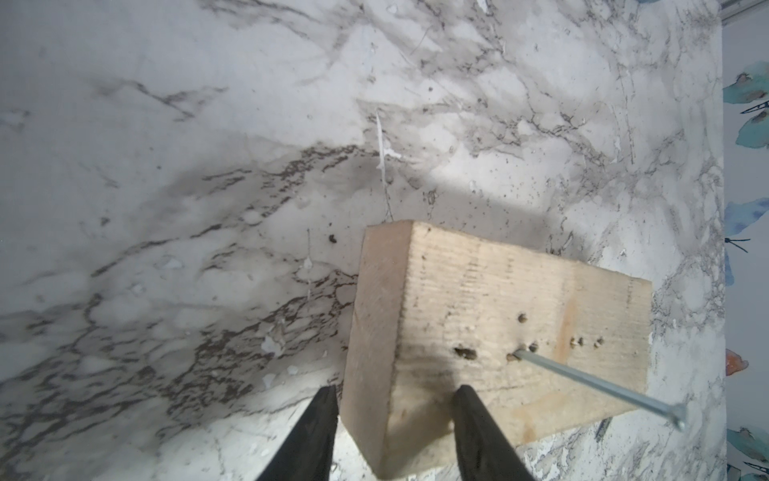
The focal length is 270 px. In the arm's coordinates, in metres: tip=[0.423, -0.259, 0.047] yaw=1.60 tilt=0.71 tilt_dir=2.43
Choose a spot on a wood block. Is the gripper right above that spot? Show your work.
Wood block: pixel (457, 298)
Going straight down, the gripper lands at: (388, 397)
Gap right in the picture ≈ 0.022 m
Gap up in the picture ≈ 0.032 m
Picture right, in the arm's axes = (cos(yaw), sin(yaw)) = (cos(1.60), sin(1.60)) = (-0.029, 1.000)
Picture up, in the arm's axes = (-sin(yaw), cos(yaw)) = (-1.000, -0.029)
Move = gap right · picture right + gap up · picture up = 0.022 · (-0.029, 1.000) + 0.032 · (-1.000, -0.029) = (-0.033, 0.021) m
Target = tip + move = (0.423, -0.259) + (-0.033, 0.021) = (0.390, -0.238) m
Length of the move = √((-0.033)² + 0.021²) = 0.039 m
Lined up (within 0.02 m)? 0.039 ≥ 0.02, so no
